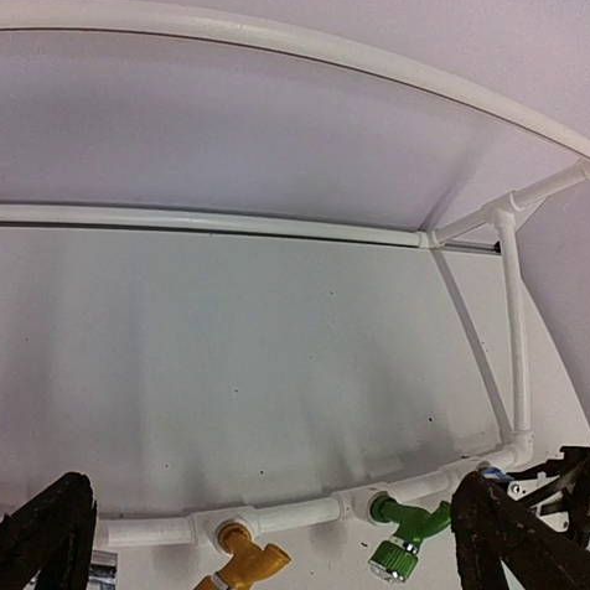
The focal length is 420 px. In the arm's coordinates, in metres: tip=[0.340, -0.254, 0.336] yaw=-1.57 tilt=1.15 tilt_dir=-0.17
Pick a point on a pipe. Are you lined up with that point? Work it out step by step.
Pipe: pixel (21, 13)
Spot straight below the gripper: (157, 547)
Error right in the picture ≈ -0.166 m
Error up in the picture ≈ 0.226 m
Picture right, in the arm's axes = (cos(yaw), sin(yaw)) = (cos(-1.57), sin(-1.57)) = (0.001, -1.000)
Picture up, in the arm's axes = (-sin(yaw), cos(yaw)) = (1.000, 0.001)
Move = error right × picture right + error up × picture up = -0.166 × (0.001, -1.000) + 0.226 × (1.000, 0.001) = (0.226, 0.166) m
New position = tip + move = (0.340, -0.254) + (0.226, 0.166) = (0.566, -0.088) m
Distance to move = √(0.226² + 0.166²) = 0.280 m
Lined up (within 0.02 m)? 0.280 ≥ 0.02, so no
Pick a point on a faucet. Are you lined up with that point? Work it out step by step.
Faucet: pixel (253, 564)
Spot straight below the gripper: (157, 547)
Error right in the picture ≈ 0.055 m
Error up in the picture ≈ -0.014 m
Picture right, in the arm's axes = (cos(yaw), sin(yaw)) = (cos(-1.57), sin(-1.57)) = (0.001, -1.000)
Picture up, in the arm's axes = (-sin(yaw), cos(yaw)) = (1.000, 0.001)
Move = error right × picture right + error up × picture up = 0.055 × (0.001, -1.000) + (-0.014) × (1.000, 0.001) = (-0.014, -0.055) m
New position = tip + move = (0.340, -0.254) + (-0.014, -0.055) = (0.326, -0.309) m
Distance to move = √((-0.014)² + (-0.055)²) = 0.057 m
Lined up (within 0.02 m)? 0.057 ≥ 0.02, so no
